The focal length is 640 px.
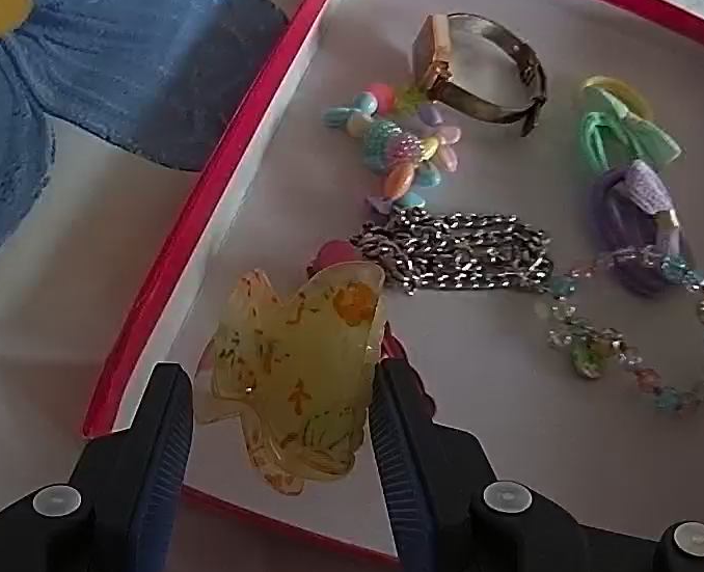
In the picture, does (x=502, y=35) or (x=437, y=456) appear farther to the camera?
(x=502, y=35)

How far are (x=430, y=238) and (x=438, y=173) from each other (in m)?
0.030

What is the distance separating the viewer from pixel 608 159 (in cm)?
23.8

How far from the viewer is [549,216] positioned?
22.9cm

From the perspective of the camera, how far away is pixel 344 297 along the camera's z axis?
0.404ft

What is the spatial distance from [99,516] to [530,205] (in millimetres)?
191

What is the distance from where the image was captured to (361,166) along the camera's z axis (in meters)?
0.222

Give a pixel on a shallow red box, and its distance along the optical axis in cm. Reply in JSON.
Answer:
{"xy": [246, 171], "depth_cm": 20.4}

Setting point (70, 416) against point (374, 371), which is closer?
point (374, 371)

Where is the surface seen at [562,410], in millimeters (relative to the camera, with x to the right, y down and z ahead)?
(66, 40, 191)

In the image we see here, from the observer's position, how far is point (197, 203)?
0.175 meters

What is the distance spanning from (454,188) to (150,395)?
149 mm

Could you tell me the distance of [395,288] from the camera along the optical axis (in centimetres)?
20.1

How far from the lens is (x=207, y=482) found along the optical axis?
157mm

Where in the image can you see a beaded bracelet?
(635, 353)

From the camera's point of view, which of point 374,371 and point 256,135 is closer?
point 374,371

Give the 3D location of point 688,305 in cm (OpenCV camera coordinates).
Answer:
(12.5, 1.0, 21.5)

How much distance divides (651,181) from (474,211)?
0.227ft

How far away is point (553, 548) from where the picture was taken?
7.5 centimetres
